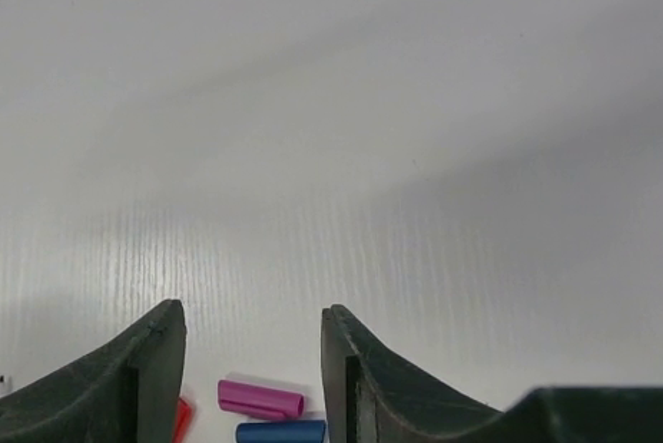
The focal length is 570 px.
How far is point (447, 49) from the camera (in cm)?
28.1
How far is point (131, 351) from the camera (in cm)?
10.6
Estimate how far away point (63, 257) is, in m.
0.323
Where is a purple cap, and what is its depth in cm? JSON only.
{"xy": [261, 402], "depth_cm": 25.8}
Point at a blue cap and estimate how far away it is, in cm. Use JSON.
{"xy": [287, 436], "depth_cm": 25.1}
